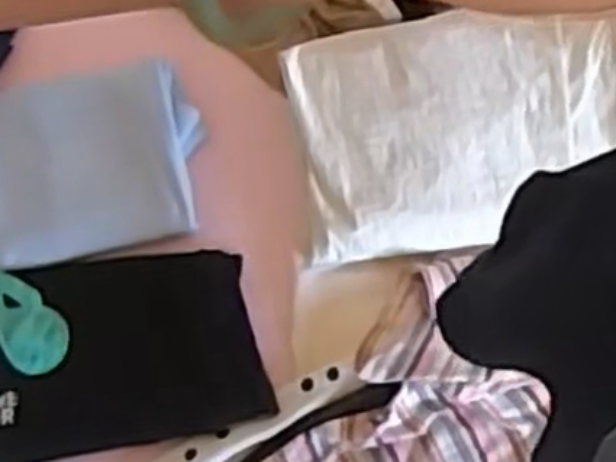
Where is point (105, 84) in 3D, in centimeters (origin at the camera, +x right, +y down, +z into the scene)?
(-18.2, -13.1, 97.3)

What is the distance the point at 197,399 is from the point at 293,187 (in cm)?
20.1

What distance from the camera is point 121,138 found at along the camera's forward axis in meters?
0.966

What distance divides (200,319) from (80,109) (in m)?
0.219

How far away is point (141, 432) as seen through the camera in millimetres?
907

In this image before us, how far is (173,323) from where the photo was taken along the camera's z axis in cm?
93.5

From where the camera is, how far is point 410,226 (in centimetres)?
92.9

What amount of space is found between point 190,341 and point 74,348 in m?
0.099

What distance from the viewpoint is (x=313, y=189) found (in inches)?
36.90

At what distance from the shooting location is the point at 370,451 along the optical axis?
898 mm

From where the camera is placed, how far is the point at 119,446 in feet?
2.963

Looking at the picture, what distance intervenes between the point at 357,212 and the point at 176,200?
16.3 centimetres

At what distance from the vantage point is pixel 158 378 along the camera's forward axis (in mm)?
920

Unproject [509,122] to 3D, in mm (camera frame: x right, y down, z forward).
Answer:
(172, -93, 928)

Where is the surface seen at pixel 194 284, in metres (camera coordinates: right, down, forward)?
(-0.098, 0.047, 0.942)

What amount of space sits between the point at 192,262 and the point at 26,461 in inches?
8.51

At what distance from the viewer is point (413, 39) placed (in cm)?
94.8

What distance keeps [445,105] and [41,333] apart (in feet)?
1.305
